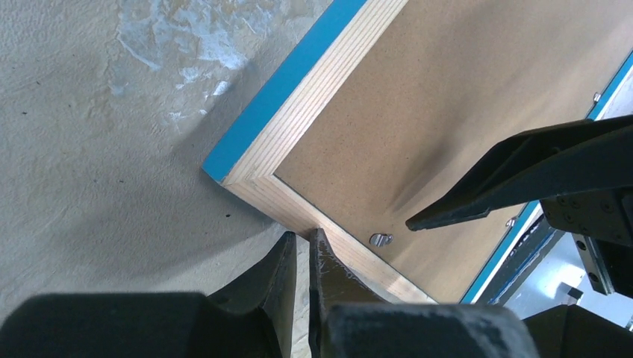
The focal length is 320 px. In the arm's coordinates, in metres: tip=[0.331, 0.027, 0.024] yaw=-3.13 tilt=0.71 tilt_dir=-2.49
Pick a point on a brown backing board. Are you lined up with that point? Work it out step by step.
Brown backing board: pixel (482, 70)
Spot straight below the gripper: (288, 222)
Offset right in the picture ≈ 0.144 m
Offset up in the picture ≈ 0.065 m
Picture right, in the arm's axes = (cos(yaw), sin(yaw)) = (cos(-3.13), sin(-3.13)) = (-1.000, -0.012)
Picture up, in the arm's axes = (-sin(yaw), cos(yaw)) = (0.012, -1.000)
Move = offset right × picture right + offset up × picture up = 0.144 × (-1.000, -0.012) + 0.065 × (0.012, -1.000) = (-0.143, -0.067) m
New position = tip + move = (0.331, 0.027) + (-0.143, -0.067) = (0.188, -0.040) m
Length of the move = √((-0.143)² + (-0.067)²) = 0.158 m
Lined up (within 0.02 m)? 0.158 ≥ 0.02, so no
